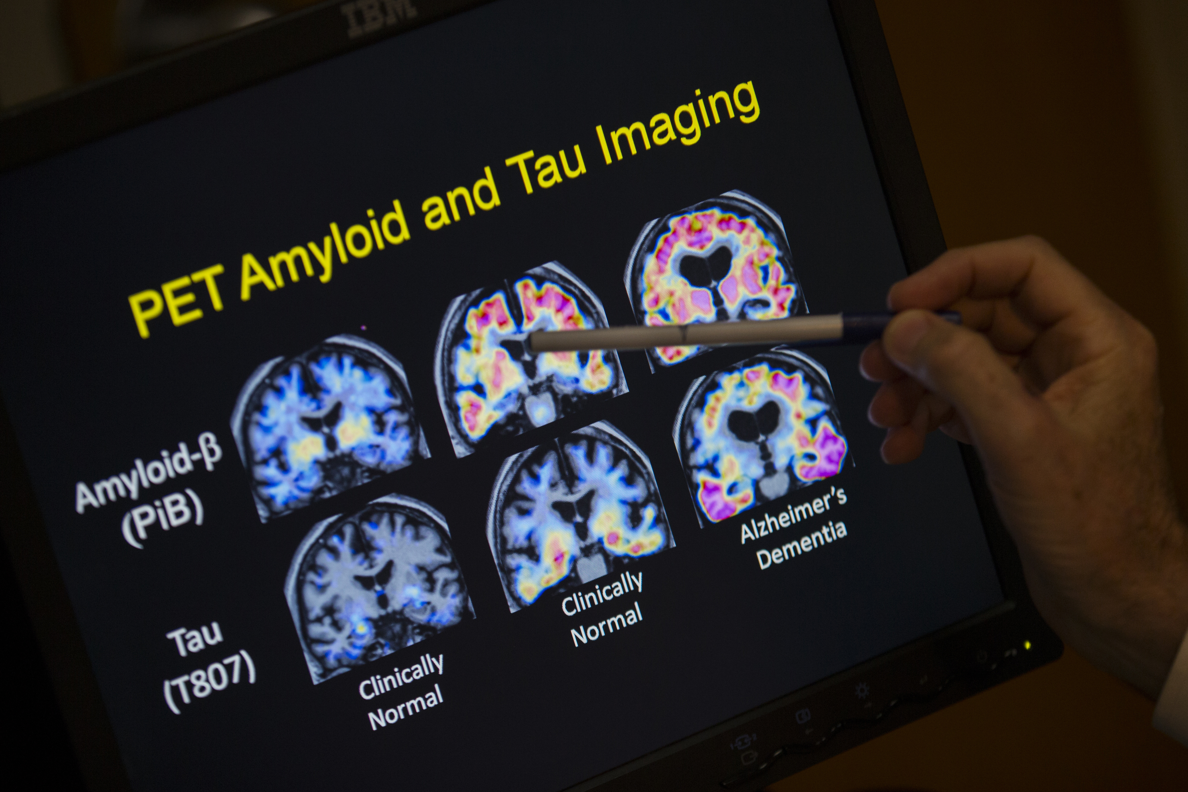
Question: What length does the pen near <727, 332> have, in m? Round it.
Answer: I'd put the pen near <727, 332> at 0.14 m.

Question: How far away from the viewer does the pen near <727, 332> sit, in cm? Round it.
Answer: Around 36 cm.

